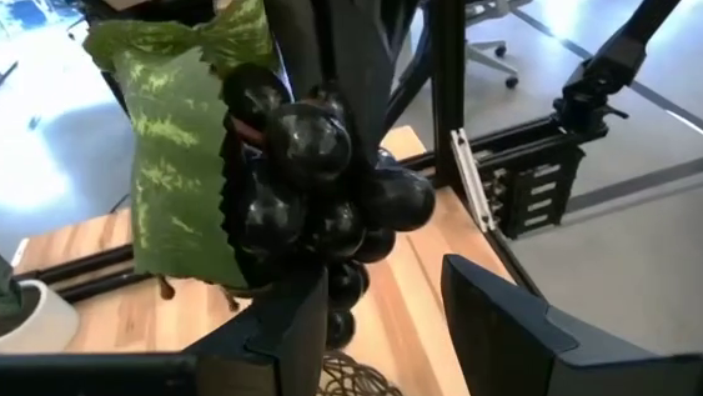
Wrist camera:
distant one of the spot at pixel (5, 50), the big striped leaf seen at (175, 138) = The spot at pixel (5, 50)
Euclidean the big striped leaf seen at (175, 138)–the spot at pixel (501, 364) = 8.0 centimeters
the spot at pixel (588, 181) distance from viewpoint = 169.8 centimeters
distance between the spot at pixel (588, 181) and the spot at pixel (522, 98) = 74.6 centimeters
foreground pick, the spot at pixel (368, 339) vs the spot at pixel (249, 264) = The spot at pixel (249, 264)
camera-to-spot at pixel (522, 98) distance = 226.2 centimeters
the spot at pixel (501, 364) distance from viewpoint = 7.4 centimeters
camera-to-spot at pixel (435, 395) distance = 43.5 centimeters
